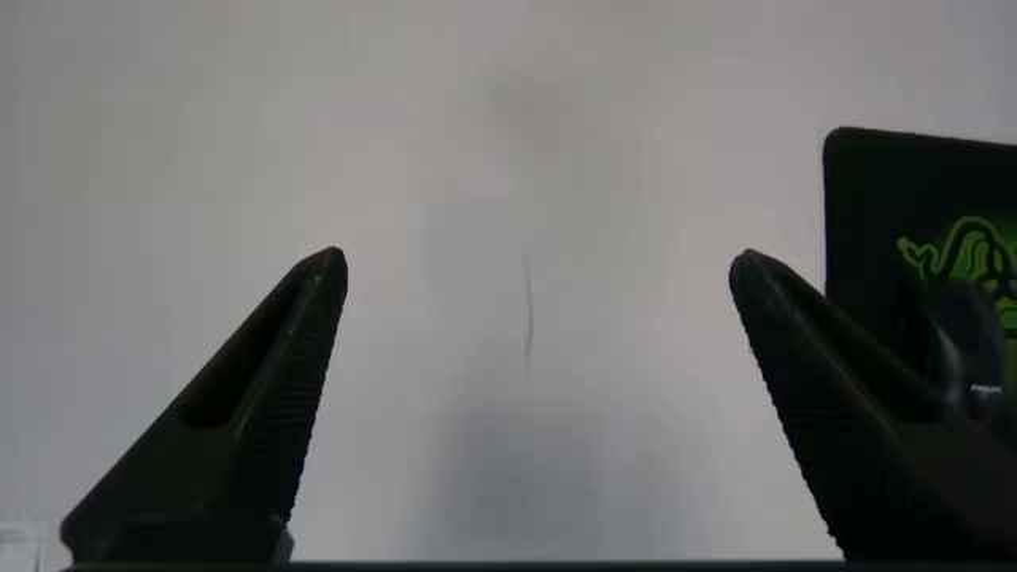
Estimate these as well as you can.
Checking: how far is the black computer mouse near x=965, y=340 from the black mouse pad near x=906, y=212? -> 3.9 inches
